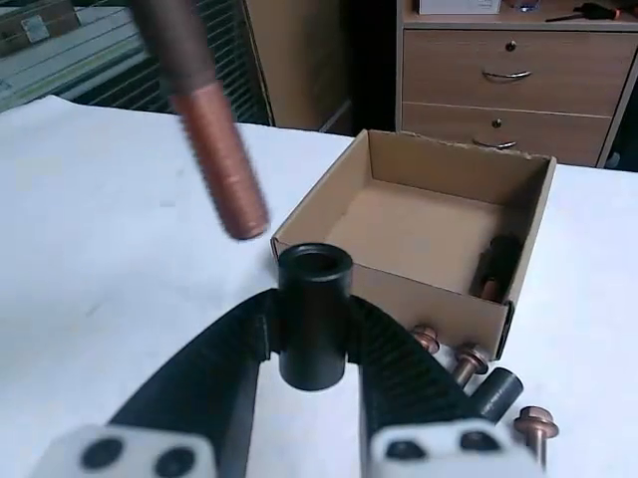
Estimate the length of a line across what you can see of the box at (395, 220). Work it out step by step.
Physical size ≈ 15.0 cm
Edge pixels: (306, 195), (528, 259)
Apparent size = √((528 − 306)² + (259 − 195)²) = 231 px
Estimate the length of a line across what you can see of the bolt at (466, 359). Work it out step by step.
Physical size ≈ 1.7 cm
Edge pixels: (459, 348), (476, 373)
Apparent size = √((476 − 459)² + (373 − 348)²) = 30 px
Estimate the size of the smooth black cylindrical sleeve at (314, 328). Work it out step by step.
Physical size ≈ 4.4 cm
Edge pixels: (313, 390), (316, 244)
Apparent size = √((316 − 313)² + (390 − 244)²) = 146 px
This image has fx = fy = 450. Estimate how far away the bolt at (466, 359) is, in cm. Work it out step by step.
Depth = focal length × physical size ÷ apparent size = 450 × 1.7 ÷ 30 = 25.5 cm
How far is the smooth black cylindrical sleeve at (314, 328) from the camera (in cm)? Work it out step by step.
Depth = focal length × physical size ÷ apparent size = 450 × 4.4 ÷ 146 = 13.6 cm
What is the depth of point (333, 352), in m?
0.131
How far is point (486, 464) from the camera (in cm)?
7.2
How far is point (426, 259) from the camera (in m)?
0.335
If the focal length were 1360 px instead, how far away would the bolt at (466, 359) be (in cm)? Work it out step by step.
Depth = focal length × physical size ÷ apparent size = 1360 × 1.7 ÷ 30 = 77.1 cm
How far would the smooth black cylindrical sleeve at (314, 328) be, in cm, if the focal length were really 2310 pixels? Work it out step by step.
Depth = focal length × physical size ÷ apparent size = 2310 × 4.4 ÷ 146 = 69.6 cm
